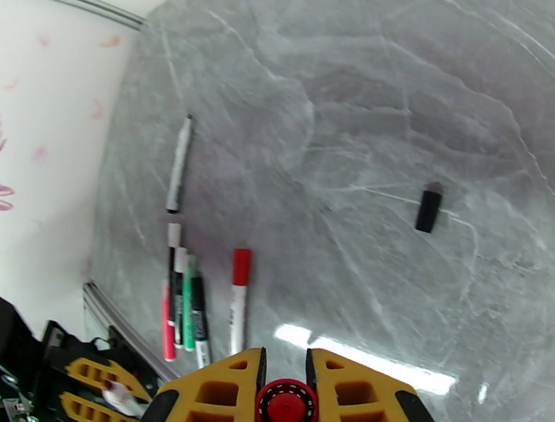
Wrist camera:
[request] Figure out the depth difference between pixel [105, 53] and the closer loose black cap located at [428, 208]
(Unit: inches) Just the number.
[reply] 15.0
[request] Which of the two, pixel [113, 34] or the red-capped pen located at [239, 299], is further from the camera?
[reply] pixel [113, 34]
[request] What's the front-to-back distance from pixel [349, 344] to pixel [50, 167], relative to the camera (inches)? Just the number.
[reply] 12.0
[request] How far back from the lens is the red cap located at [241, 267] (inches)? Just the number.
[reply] 12.1
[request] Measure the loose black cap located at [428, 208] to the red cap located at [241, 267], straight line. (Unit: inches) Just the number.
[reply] 7.6
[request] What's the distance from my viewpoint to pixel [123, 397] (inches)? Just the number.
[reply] 5.2
